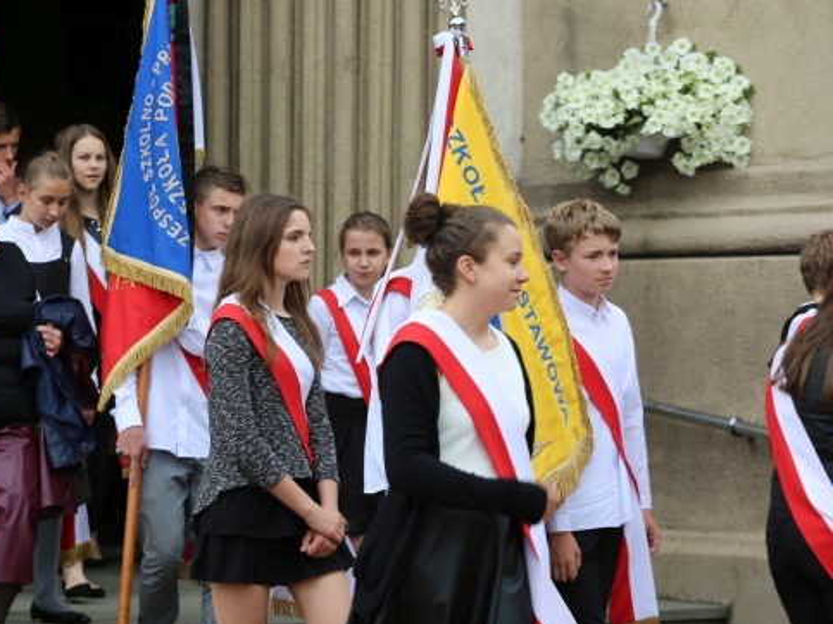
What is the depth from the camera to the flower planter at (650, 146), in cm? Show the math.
Edges: (628, 147), (667, 147)
Actual span across the view: about 16.8 cm
Span in pixels = 667 - 628 = 39 px
Focal length: about 3170 px
Distance = focal length * actual span / span in pixels = 3170 * 16.8 / 39 = 1365.5 cm
